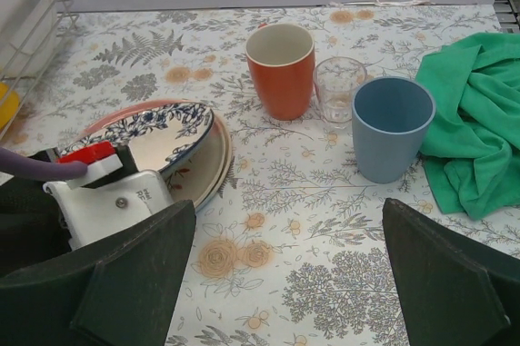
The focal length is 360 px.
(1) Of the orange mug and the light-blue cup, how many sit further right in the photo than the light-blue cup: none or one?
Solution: none
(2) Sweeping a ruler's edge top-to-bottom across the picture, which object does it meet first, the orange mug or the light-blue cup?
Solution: the orange mug
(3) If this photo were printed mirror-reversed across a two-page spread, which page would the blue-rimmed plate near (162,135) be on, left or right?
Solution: right
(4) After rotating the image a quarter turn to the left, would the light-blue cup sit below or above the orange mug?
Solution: above
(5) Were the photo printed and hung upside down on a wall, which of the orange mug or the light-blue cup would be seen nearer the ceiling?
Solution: the light-blue cup
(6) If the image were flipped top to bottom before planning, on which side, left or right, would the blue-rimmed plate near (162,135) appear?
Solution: left
